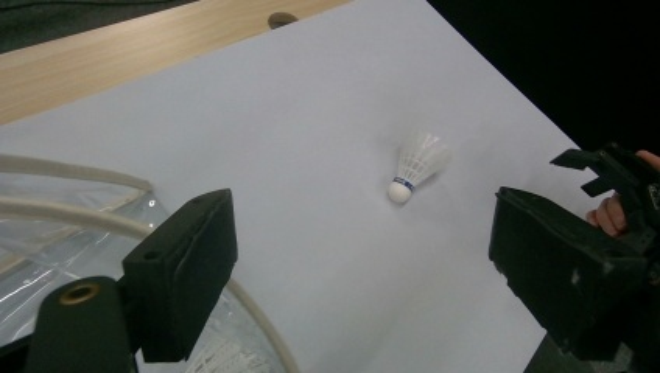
> Depth reading at point (589,199)?
47.6 cm
> Distance of point (553,191) from the lens?
46.4 cm
> please estimate depth for point (512,247)
8.9 cm
